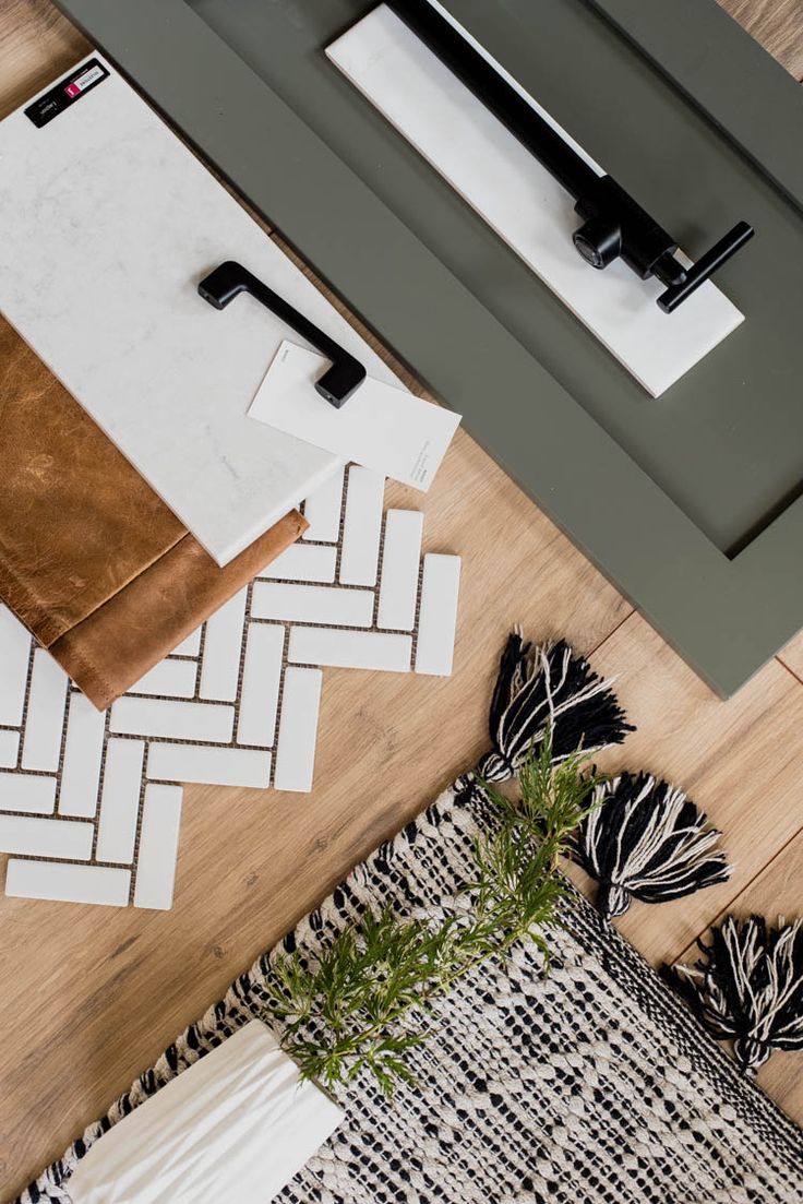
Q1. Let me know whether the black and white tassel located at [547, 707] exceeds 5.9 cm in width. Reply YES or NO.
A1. YES

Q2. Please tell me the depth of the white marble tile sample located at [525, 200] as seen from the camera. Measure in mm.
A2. That's 1003 mm.

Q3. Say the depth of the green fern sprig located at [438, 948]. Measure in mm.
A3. The depth is 983 mm.

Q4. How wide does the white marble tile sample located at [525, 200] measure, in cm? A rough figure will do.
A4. Looks like 7 cm.

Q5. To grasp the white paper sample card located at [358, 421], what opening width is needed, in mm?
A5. Looks like 52 mm.

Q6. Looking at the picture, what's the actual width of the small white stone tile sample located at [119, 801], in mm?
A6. It measures about 24 mm.

